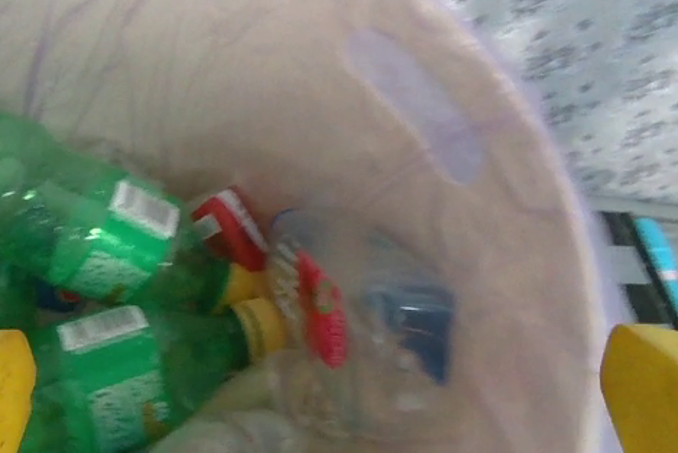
Question: Operator question: is the bin at (473, 235) to the gripper's left in this view? (Y/N)
Answer: N

Question: fingertips to the bin at (473, 235), forward component along the gripper's axis only?
Answer: Roughly 13.3 cm.

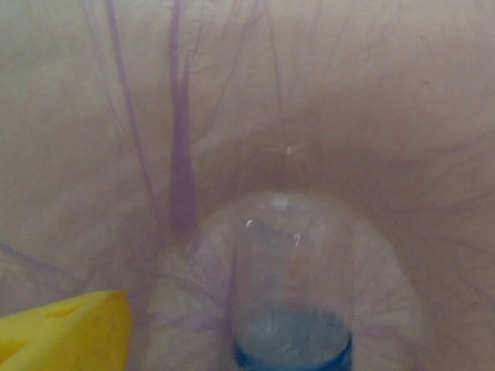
Question: Operator question: is the bin at (413, 51) to the gripper's left in this view? (Y/N)
Answer: N

Question: fingertips to the bin at (413, 51), forward component along the gripper's axis only?
Answer: Roughly 14.3 cm.

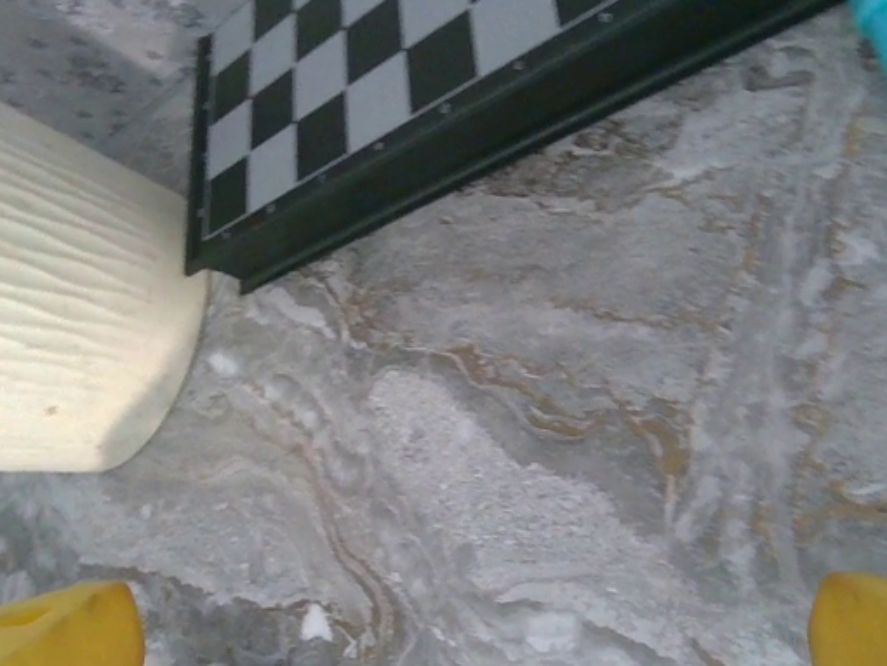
Question: Operator question: is the board at (435, 59) to the gripper's left in this view? (Y/N)
Answer: Y

Question: fingertips to the board at (435, 59), forward component along the gripper's axis only?
Answer: Roughly 27.3 cm.

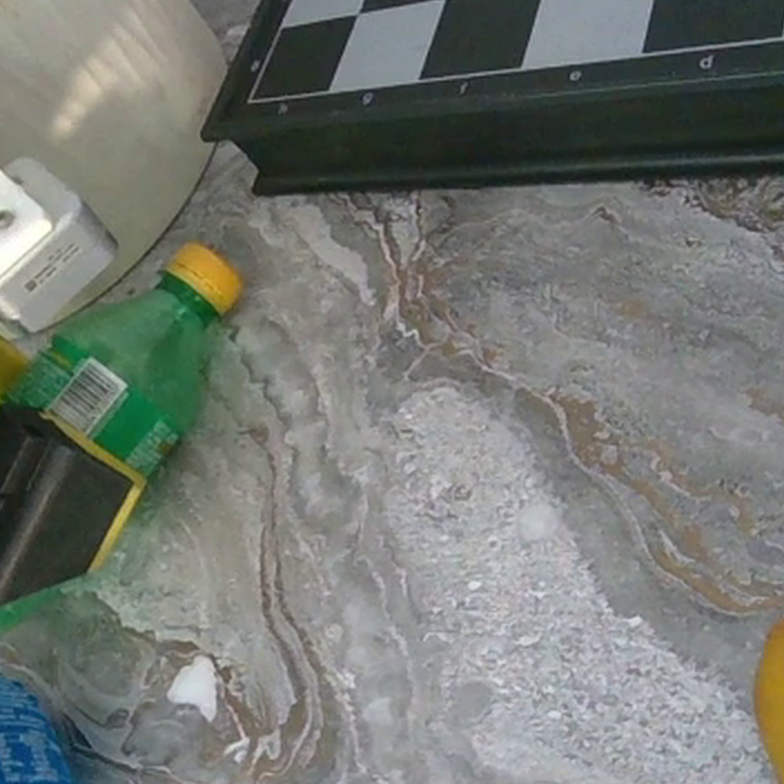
Question: Operator question: is the green bottle at (114, 388) to the gripper's left in this view? (Y/N)
Answer: Y

Question: fingertips to the green bottle at (114, 388), forward component along the gripper's axis only?
Answer: Roughly 20.1 cm.

